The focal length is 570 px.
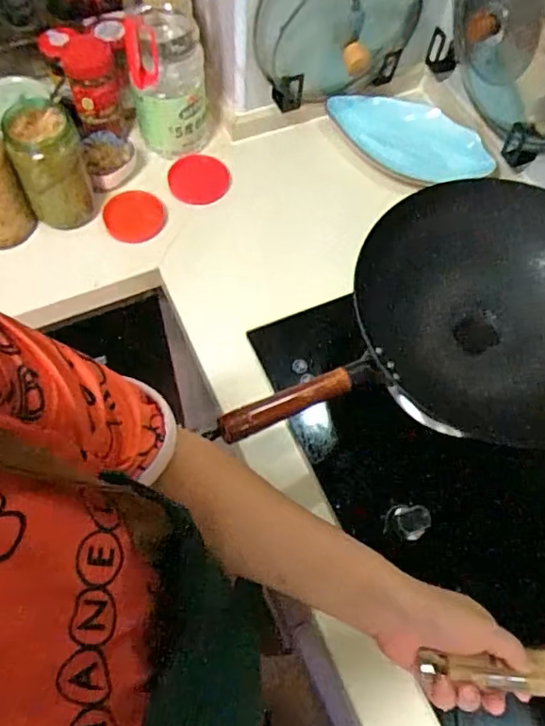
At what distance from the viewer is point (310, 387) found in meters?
0.594

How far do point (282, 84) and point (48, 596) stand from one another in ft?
2.806

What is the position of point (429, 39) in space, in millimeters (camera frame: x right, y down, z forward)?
(257, -530, 940)

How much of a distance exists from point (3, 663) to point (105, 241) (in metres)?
0.722

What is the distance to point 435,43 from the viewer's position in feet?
3.087

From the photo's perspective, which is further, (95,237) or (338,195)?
(338,195)

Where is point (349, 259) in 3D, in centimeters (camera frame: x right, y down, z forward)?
(14.6, -19.6, 108.7)

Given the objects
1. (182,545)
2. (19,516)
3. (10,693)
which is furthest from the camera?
(182,545)

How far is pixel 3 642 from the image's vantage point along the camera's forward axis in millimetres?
254

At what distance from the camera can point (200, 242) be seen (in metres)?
1.071

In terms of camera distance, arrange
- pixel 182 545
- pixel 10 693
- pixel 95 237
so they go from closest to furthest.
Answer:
pixel 10 693 → pixel 182 545 → pixel 95 237

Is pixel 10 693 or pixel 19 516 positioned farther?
pixel 19 516

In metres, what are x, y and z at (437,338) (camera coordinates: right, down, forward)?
(0.223, -0.033, 0.774)

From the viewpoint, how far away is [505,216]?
74.1cm

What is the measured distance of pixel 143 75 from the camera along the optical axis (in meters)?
0.859

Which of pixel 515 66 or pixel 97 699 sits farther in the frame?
pixel 515 66

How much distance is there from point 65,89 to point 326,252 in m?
0.510

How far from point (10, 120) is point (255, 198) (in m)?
0.430

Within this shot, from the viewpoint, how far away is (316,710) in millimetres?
1162

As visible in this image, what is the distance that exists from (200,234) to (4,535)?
862 mm

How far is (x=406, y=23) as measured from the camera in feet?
3.015

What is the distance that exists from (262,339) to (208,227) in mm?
359

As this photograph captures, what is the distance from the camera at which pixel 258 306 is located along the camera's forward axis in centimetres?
110.0
